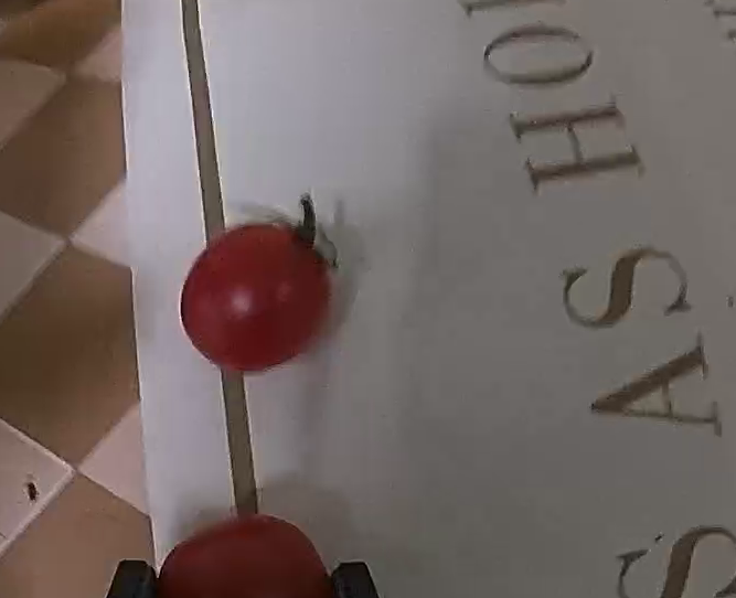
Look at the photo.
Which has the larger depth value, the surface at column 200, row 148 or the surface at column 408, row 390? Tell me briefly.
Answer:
That would be the surface at column 200, row 148.
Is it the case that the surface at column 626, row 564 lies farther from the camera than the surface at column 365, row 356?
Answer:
No
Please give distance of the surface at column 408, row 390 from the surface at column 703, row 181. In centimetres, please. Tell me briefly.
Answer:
Somewhere around 8.8 centimeters.
